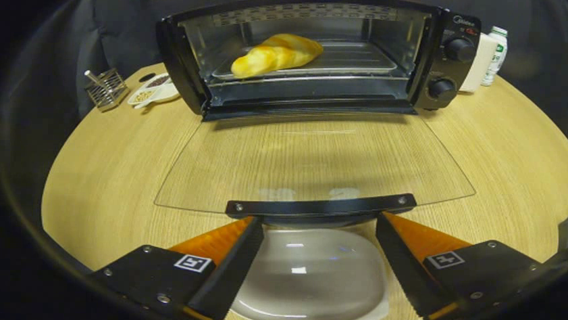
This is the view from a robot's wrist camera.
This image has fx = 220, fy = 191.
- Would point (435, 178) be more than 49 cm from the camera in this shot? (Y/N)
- N
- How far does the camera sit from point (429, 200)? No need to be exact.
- 19 cm
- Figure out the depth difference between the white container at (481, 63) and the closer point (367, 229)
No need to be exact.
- 7 cm
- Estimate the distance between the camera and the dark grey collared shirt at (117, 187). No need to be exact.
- not in the image
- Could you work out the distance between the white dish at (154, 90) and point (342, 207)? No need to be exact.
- 49 cm
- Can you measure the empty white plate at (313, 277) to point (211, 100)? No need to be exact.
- 28 cm
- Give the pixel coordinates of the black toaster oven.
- (446, 68)
